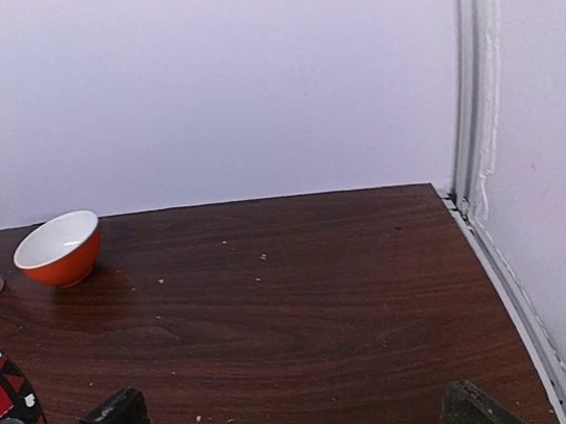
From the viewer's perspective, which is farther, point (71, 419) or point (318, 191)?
point (318, 191)

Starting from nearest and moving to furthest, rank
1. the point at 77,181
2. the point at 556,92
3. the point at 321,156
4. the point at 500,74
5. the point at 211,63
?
the point at 556,92
the point at 500,74
the point at 211,63
the point at 321,156
the point at 77,181

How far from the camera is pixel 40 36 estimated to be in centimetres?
38.6

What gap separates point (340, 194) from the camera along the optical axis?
18.05 inches

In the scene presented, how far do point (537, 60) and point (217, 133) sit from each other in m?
0.39

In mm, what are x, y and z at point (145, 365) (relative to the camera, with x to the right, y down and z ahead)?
(-114, 126, 260)

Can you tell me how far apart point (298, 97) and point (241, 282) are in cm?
23.5

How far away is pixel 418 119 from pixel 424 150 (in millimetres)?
45

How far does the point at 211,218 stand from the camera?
17.89 inches

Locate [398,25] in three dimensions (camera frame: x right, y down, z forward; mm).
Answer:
(137, -224, 369)

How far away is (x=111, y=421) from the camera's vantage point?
0.07 meters

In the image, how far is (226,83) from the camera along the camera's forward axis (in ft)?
1.38

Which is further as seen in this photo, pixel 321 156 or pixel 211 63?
pixel 321 156

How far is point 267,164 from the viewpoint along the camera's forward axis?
18.57 inches

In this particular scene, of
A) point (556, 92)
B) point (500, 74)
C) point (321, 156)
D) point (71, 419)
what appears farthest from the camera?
point (321, 156)

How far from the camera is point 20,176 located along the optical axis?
50.0cm

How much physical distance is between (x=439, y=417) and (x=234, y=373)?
0.494ft

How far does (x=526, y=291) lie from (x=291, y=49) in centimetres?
38.5

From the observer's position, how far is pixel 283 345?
0.868ft

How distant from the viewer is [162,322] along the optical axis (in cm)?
30.2

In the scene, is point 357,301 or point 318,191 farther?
point 318,191

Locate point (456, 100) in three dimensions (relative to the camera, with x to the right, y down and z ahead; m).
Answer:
(0.223, -0.146, 0.407)

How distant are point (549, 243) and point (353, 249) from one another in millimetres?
202
